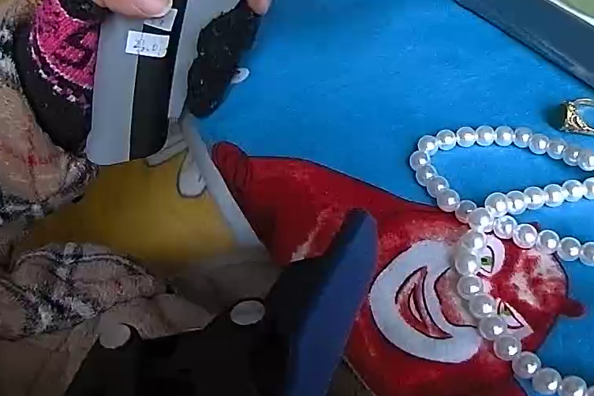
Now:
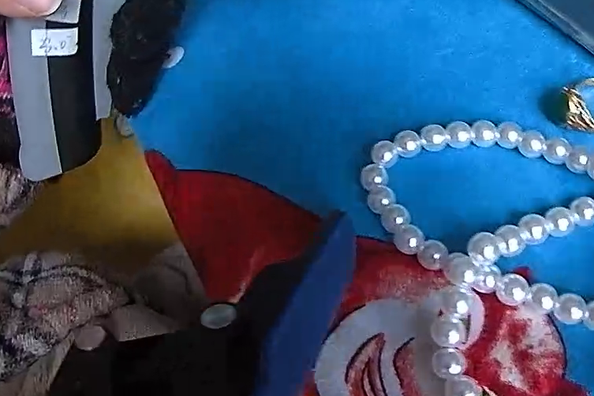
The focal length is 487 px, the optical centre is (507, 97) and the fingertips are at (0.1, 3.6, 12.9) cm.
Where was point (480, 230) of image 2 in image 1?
[495, 191]
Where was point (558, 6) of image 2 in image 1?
[559, 46]
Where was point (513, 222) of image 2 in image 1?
[521, 189]
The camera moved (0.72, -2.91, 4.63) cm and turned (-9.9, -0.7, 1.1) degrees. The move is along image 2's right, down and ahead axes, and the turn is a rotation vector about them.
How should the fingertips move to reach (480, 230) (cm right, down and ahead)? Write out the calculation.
Match in image 1: (495, 191)
Lens distortion: small
Corrected for the turn = (495, 191) rotated by (9.9, 0.7, -1.1) degrees = (502, 106)
Shift in y = 106 - 230 = -124 px
Pixels from centre = 106 - 97 = 9 px
Depth = (focal length * move down - pixels from centre * move ahead) / shift = (487 * (-2.91) - 9 * 4.63) / (-124) = (-1417.17 - 41.67) / (-124) = -1458.84 / (-124) = 11.8 cm
Right of the camera = (x - centre x) * depth / focal length = (480 - 507) * 11.8 / 487 = -0.7 cm
Down from the camera = (y - centre y) * depth / focal length = (230 - 97) * 11.8 / 487 = 3.2 cm
From the fingertips = (right, down, depth) - fingertips = (-0.7, 3.2, 11.8) - (0.1, 3.6, 12.9) = (-0.8, -0.4, -1.1) cm
Would the fingertips close on that exact spot? yes
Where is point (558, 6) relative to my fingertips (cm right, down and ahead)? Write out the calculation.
Match in image 1: (559, 46)
Lens distortion: small
Corrected for the turn = (559, 46) rotated by (9.9, 0.7, -1.1) degrees = (565, -43)
Shift in y = -43 - 6 = -49 px
Pixels from centre = -43 - 97 = -140 px
Depth = (focal length * move down - pixels from centre * move ahead) / shift = (487 * (-2.91) - (-140) * 4.63) / (-49) = (-1417.17 - (-648.2)) / (-49) = -768.97 / (-49) = 15.7 cm
Right of the camera = (x - centre x) * depth / focal length = (558 - 507) * 15.7 / 487 = 1.6 cm
Down from the camera = (y - centre y) * depth / focal length = (6 - 97) * 15.7 / 487 = -2.9 cm
From the fingertips = (right, down, depth) - fingertips = (1.6, -2.9, 15.7) - (0.1, 3.6, 12.9) = (1.5, -6.5, 2.8) cm
Would the fingertips close on that exact spot? no
